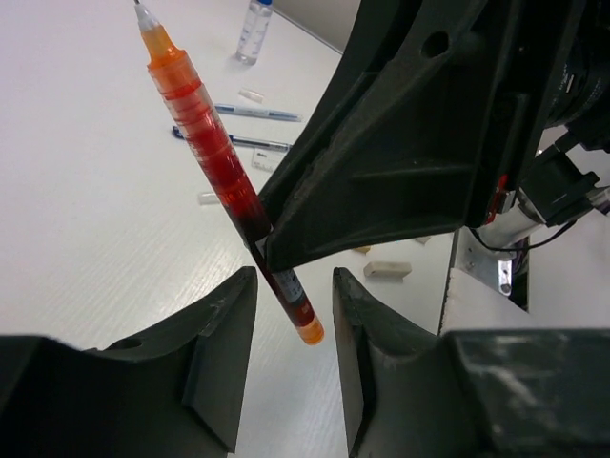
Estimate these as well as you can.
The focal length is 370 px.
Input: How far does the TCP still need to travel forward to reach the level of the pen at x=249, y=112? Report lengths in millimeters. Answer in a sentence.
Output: Looking down the gripper's axis, the fingertips are behind the pen at x=249, y=112 by 355 millimeters.
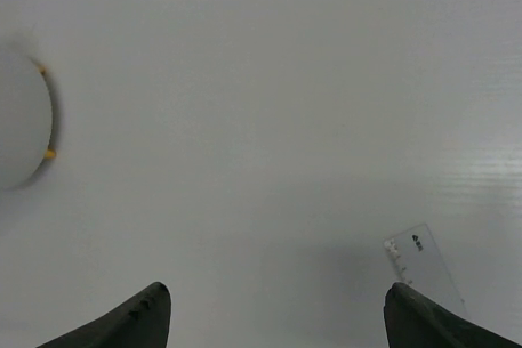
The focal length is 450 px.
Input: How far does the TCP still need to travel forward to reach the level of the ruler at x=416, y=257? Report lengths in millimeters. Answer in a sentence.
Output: Looking down the gripper's axis, the fingertips are behind the ruler at x=416, y=257 by 112 millimeters.
